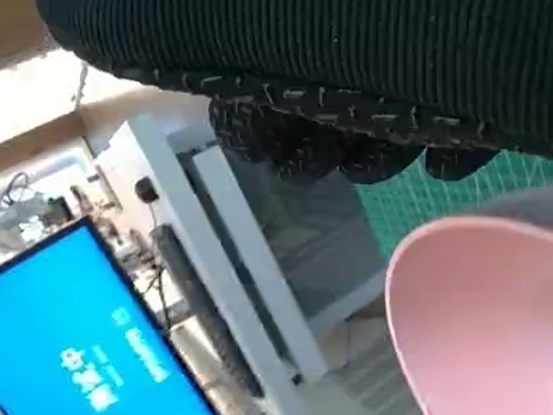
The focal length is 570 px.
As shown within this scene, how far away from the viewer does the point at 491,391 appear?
0.488ft

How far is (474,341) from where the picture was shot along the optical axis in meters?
0.14

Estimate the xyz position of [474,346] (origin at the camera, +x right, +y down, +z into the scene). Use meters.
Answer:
(0.052, 0.037, 0.145)

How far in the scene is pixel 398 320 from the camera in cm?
14.6

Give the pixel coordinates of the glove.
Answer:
(417, 14)

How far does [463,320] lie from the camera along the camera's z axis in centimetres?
14.1

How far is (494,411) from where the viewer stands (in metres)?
0.15

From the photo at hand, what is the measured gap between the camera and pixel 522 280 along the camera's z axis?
0.13 m

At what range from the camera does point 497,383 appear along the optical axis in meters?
0.15

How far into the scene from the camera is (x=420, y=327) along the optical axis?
14.5cm
